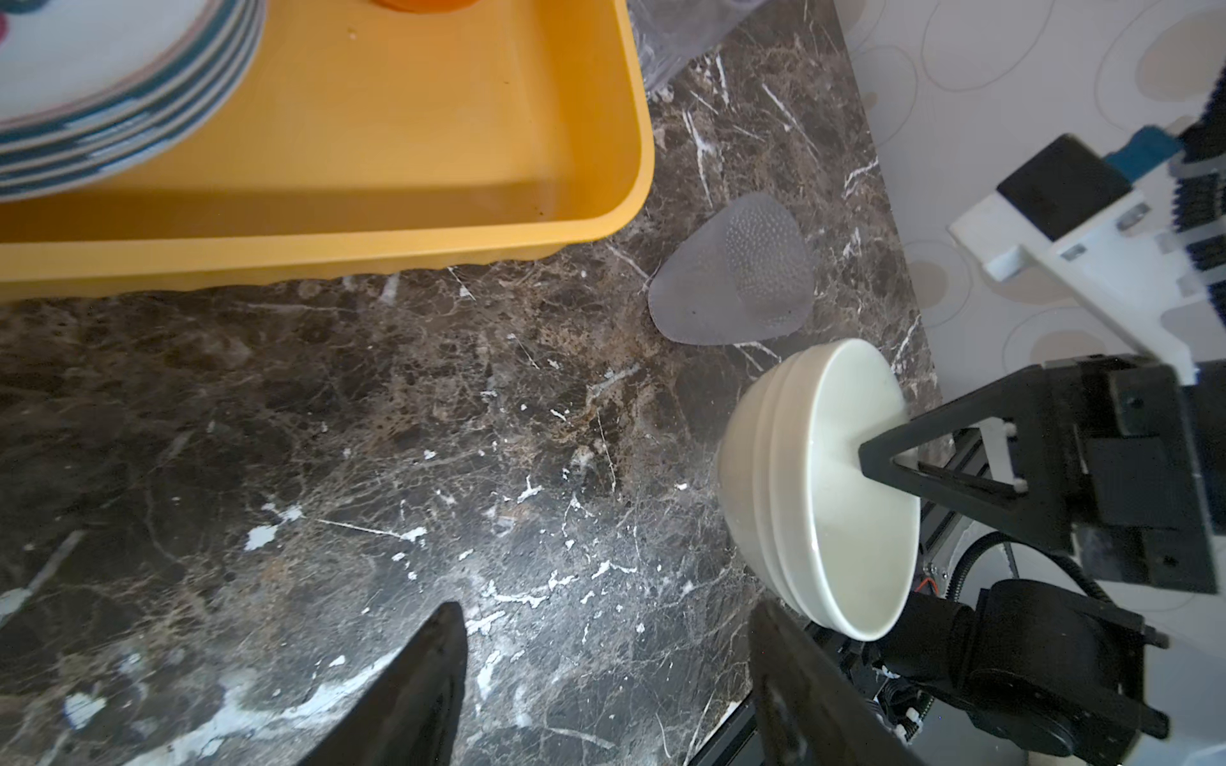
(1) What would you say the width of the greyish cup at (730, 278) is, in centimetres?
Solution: 6.7 centimetres.
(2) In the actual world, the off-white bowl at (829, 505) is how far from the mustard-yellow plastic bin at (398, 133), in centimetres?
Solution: 28.1 centimetres.
